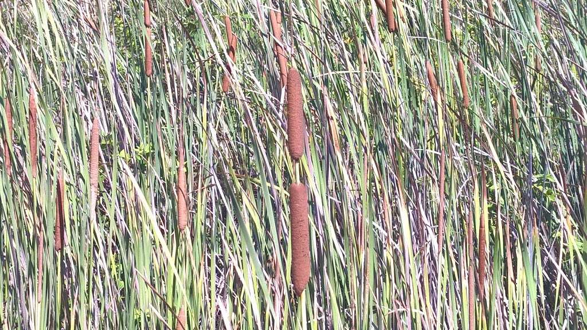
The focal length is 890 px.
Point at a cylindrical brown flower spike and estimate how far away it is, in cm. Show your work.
Pixel: (300, 236)
Opposite edges: (297, 184), (300, 295)
Size in the image = √((300 − 297)² + (295 − 184)²) = 111 px
Actual size ≈ 16.0 cm
Distance = focal length × actual size ÷ size in the image = 890 × 16.0 ÷ 111 = 128.3 cm
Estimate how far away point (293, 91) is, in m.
1.283
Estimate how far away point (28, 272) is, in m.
1.848
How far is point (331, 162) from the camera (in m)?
1.750
